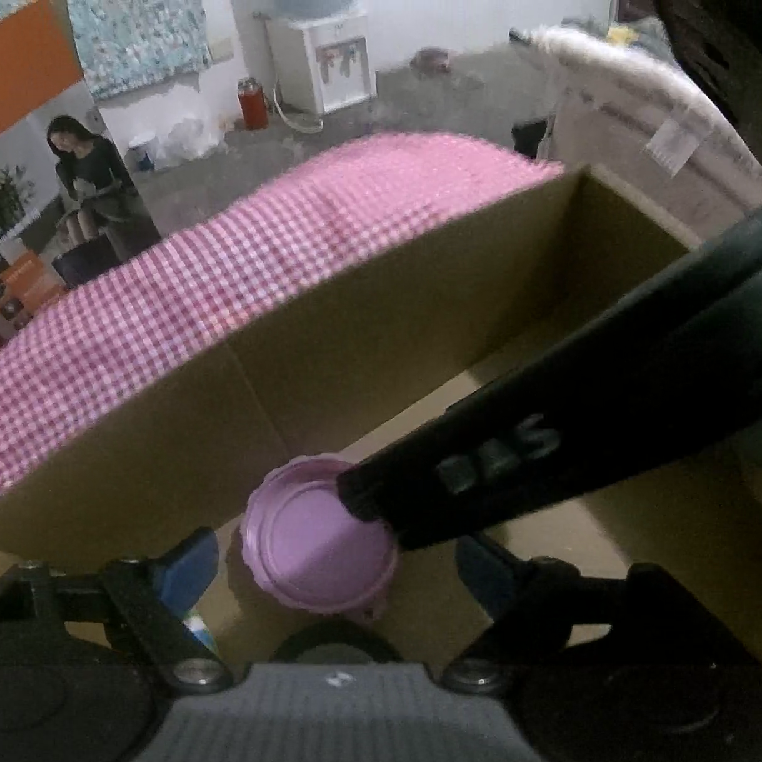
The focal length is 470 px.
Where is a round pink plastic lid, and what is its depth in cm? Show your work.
Pixel: (314, 551)
Edges: (272, 470), (355, 611)
Apparent span = √((355 − 272)² + (611 − 470)²) = 164 px
Actual span ≈ 7.4 cm
Depth = focal length × actual span ÷ apparent span = 470 × 7.4 ÷ 164 = 21.2 cm
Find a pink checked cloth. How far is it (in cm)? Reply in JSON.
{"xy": [221, 263], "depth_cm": 30.7}
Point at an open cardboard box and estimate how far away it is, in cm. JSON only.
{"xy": [396, 349], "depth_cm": 20.1}
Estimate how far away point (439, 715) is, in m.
0.052
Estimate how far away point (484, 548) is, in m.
0.115
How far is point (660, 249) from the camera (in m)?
0.160
